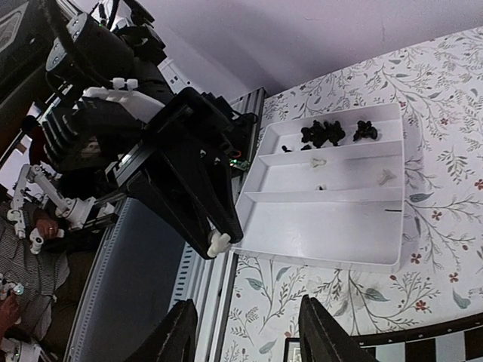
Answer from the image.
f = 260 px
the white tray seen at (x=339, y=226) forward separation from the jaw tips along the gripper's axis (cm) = 21.3
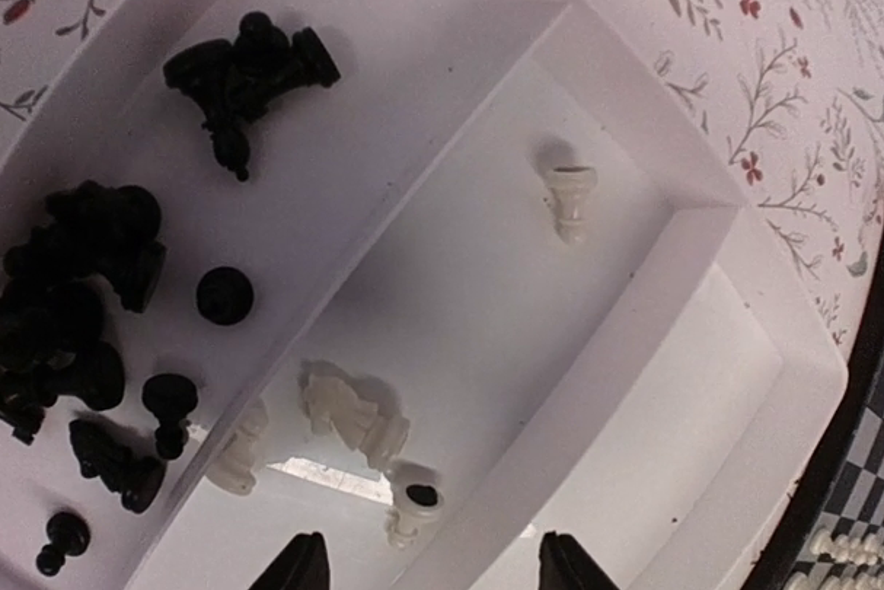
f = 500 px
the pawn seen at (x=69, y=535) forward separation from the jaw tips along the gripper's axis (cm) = 1.1
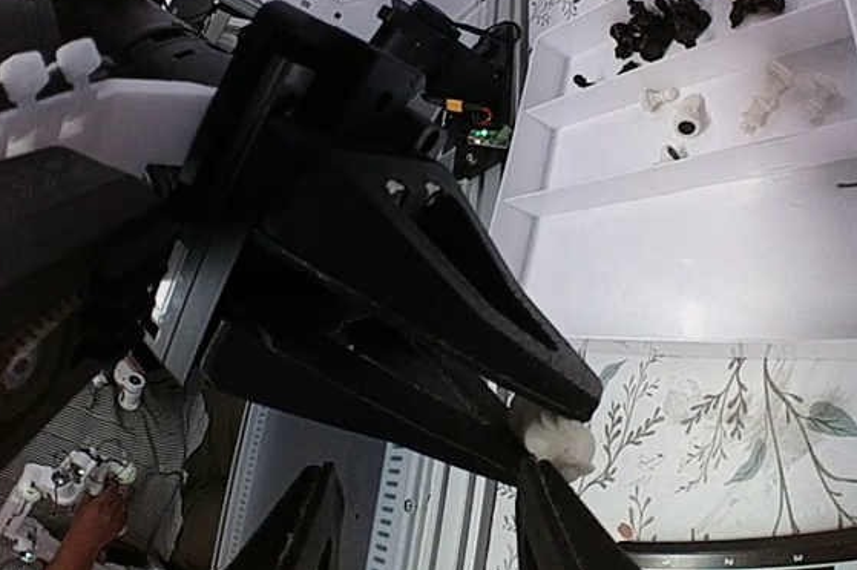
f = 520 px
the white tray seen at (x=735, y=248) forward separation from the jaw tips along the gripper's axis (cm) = 15.1
